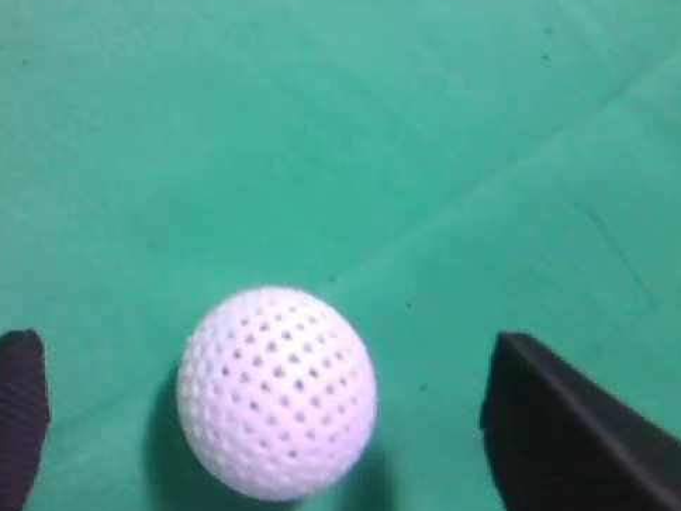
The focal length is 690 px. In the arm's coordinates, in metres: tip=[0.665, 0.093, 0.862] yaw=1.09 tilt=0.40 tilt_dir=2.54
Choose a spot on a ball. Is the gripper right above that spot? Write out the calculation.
Ball: pixel (279, 390)
Spot straight below the gripper: (271, 381)
Offset right in the image ≈ 0.002 m
Offset up in the image ≈ -0.001 m
Image right, in the arm's axes = (cos(yaw), sin(yaw)) = (cos(1.09), sin(1.09)) = (0.462, 0.887)
Image up, in the arm's axes = (-sin(yaw), cos(yaw)) = (-0.887, 0.462)
Move = offset right * image right + offset up * image up = 0.002 * (0.462, 0.887) + (-0.001) * (-0.887, 0.462) = (0.002, 0.001) m
New position = tip + move = (0.665, 0.093) + (0.002, 0.001) = (0.667, 0.094) m
Length of the move = sqrt(0.002^2 + 0.001^2) = 0.002 m
Lined up (within 0.02 m)? 0.002 < 0.02, so yes
